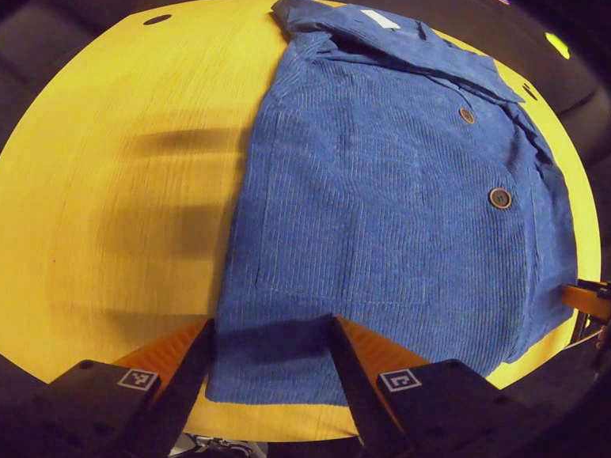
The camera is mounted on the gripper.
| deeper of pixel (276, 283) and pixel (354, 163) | Pixel (354, 163). |
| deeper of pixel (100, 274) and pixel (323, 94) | Pixel (323, 94). |
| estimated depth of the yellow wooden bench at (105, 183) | 153 millimeters. |
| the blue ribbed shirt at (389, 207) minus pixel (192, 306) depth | 28 millimeters. |
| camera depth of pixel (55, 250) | 132 millimeters. |
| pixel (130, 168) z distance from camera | 159 millimeters. |
